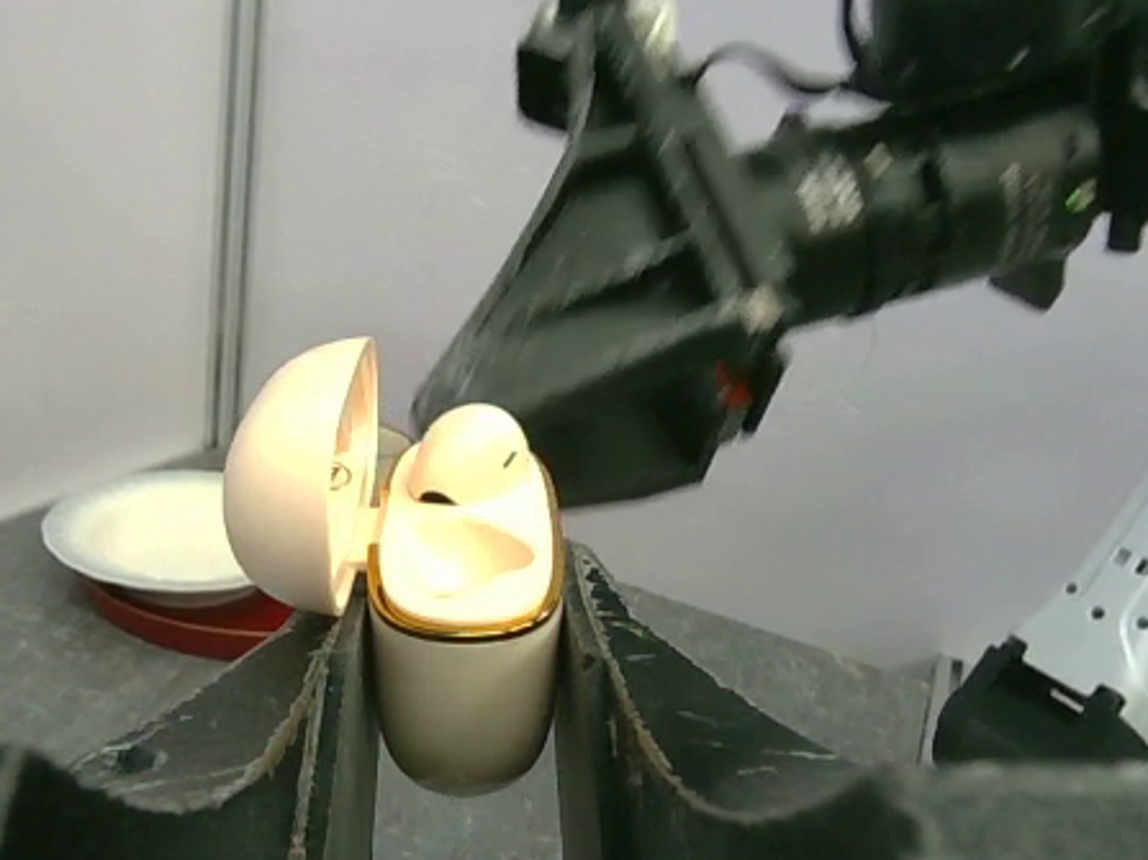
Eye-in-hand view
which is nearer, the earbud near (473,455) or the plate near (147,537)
The earbud
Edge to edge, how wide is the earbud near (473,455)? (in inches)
~0.6in
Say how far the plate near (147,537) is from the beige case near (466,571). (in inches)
~28.1in
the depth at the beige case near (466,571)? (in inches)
~4.5in
